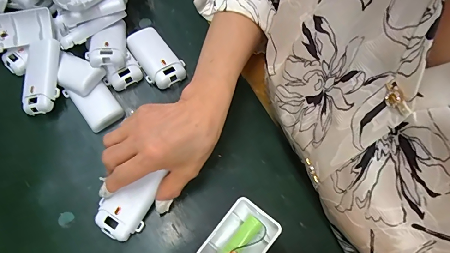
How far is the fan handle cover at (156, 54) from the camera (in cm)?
39.2
